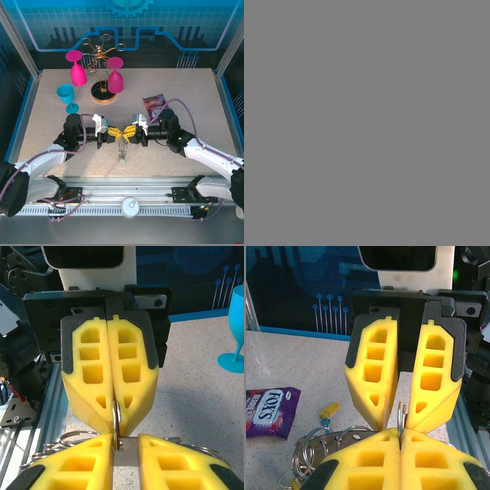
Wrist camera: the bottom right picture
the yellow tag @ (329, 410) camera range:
401 mm
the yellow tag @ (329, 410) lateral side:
left
